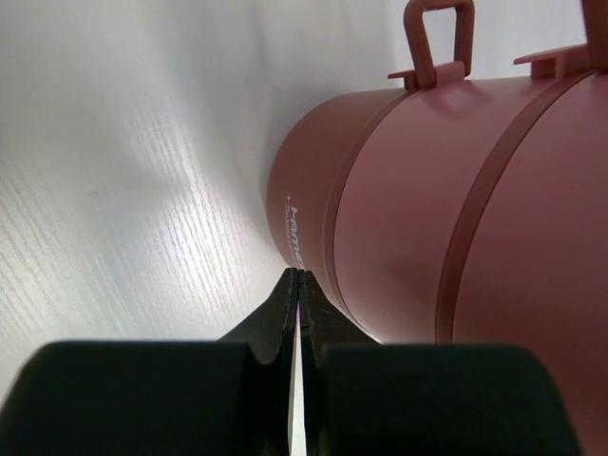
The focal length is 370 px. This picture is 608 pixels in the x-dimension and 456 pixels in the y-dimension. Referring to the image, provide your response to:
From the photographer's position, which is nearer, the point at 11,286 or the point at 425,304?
the point at 425,304

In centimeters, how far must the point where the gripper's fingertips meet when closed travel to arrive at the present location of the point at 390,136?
7.6

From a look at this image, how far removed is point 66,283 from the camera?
0.208 meters

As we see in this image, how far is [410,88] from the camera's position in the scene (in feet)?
0.600

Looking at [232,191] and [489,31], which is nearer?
[232,191]

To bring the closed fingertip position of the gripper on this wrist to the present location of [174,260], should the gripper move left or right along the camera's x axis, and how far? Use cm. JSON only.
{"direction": "left", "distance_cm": 8.1}

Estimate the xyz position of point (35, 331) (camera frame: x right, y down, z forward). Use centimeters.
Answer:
(-15.2, 5.6, 20.7)

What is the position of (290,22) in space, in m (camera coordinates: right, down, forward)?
(-0.009, -0.131, 0.230)

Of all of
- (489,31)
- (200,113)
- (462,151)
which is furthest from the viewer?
(489,31)

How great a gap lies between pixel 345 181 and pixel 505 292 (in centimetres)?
8.9

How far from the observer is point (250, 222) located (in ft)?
0.833

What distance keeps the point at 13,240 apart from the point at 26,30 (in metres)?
0.102

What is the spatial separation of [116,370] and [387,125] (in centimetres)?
16.2

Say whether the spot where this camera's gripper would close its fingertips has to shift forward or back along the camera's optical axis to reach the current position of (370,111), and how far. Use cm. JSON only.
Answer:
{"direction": "forward", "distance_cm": 4.2}

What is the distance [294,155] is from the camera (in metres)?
0.228

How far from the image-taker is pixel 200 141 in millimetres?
223

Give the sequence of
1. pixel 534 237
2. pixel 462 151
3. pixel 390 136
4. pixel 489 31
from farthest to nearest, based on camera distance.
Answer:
pixel 489 31
pixel 390 136
pixel 462 151
pixel 534 237

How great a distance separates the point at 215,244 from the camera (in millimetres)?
246

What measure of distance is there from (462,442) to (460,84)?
0.577 ft

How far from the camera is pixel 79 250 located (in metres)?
0.206

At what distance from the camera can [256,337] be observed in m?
0.081

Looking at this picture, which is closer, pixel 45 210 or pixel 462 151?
pixel 462 151

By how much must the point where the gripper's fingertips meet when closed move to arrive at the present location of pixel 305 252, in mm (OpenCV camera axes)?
(2, -8, 57)

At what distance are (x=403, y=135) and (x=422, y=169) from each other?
25mm

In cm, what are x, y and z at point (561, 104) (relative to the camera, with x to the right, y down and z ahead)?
(8.4, -4.2, 12.1)

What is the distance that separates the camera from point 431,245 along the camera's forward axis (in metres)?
0.130

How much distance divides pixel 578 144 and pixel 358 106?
119 millimetres
